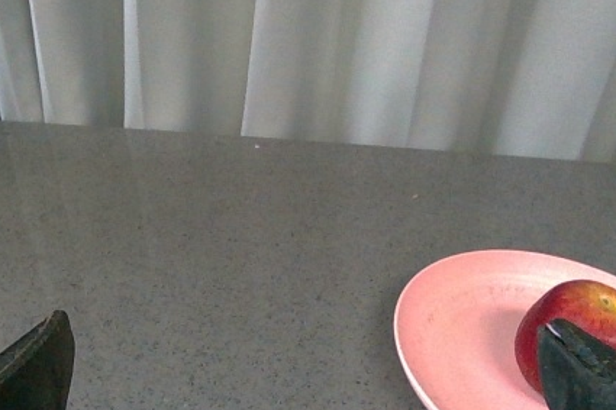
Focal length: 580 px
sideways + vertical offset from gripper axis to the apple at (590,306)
The gripper should go 20.8 cm right and 16.2 cm down.
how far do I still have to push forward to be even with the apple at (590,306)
The apple at (590,306) is 20.7 cm ahead.
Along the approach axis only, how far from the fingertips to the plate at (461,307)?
The plate at (461,307): 28.7 cm.
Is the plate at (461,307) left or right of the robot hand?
For the plate at (461,307), it's right.
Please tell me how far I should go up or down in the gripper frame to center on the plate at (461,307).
It's 22.8 cm down.
